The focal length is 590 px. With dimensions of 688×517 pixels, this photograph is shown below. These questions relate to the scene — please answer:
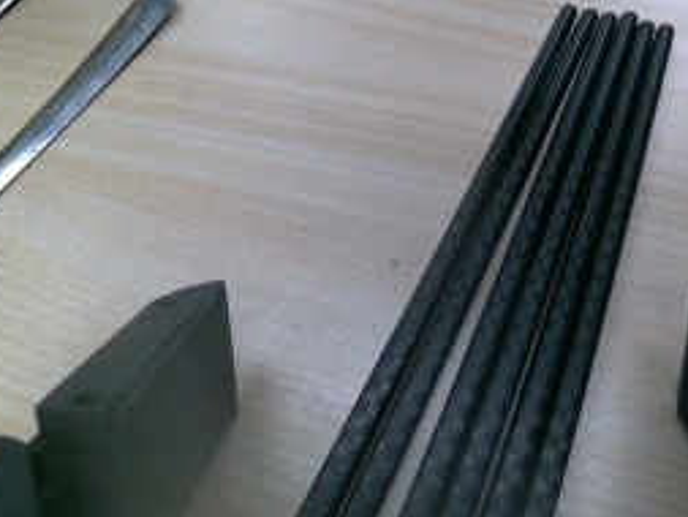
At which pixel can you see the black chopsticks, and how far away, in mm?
[509, 322], 106 mm

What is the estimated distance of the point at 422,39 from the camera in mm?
150

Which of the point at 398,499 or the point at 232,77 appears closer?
the point at 398,499

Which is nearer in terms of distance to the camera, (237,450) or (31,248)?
(237,450)

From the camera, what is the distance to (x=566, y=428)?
94mm

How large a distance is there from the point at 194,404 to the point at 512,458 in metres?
0.051

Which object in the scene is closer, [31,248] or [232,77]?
[31,248]

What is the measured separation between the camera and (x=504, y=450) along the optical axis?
9.5cm

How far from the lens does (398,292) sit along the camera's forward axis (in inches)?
4.47

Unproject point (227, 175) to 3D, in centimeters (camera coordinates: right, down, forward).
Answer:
(-2.5, -1.8, 13.2)

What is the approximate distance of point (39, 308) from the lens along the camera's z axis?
0.392ft

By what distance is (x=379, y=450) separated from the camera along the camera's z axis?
0.097 meters

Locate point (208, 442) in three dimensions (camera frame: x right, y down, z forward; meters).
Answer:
(-0.020, 0.027, 0.087)

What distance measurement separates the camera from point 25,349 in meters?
0.115

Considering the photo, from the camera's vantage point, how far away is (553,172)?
0.122 meters

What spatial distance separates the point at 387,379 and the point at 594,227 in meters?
0.051

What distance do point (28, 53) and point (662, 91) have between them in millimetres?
156

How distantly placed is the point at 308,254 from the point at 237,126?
0.039 meters
